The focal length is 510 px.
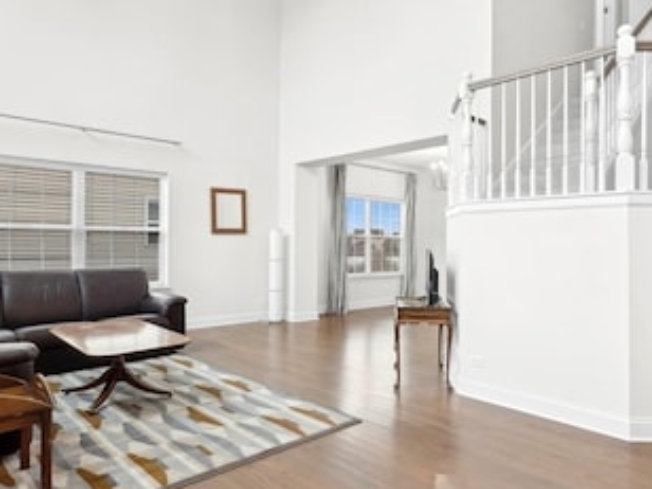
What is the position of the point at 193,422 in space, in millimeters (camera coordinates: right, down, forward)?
(-820, 1128, 3249)

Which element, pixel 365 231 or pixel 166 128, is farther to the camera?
pixel 365 231

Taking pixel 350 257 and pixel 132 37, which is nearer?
pixel 132 37

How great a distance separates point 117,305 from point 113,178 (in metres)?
1.69

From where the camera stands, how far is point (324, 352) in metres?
5.33

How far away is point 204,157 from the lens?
6.88m

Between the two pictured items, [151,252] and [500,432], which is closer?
[500,432]

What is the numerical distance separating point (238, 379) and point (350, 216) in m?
4.99

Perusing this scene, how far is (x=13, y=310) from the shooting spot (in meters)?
4.75

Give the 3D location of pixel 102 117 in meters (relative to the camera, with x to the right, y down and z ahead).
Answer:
(-2.55, -1.46, 6.04)

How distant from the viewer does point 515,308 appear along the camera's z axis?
3468 millimetres

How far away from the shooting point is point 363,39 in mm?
6447

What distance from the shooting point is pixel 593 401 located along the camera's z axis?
3.04m

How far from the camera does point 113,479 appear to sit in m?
2.48

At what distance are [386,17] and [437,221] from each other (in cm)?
478

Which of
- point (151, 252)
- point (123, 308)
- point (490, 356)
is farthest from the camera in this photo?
point (151, 252)

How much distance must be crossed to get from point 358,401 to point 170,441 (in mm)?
1345

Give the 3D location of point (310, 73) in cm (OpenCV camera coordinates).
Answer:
(-19, -241, 719)

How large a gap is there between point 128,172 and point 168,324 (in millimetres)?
2207

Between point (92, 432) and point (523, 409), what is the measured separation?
2.76 m

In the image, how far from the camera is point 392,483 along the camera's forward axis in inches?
94.4

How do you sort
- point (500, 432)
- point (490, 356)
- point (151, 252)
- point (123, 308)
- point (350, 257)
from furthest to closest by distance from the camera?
1. point (350, 257)
2. point (151, 252)
3. point (123, 308)
4. point (490, 356)
5. point (500, 432)

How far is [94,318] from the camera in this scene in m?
5.18
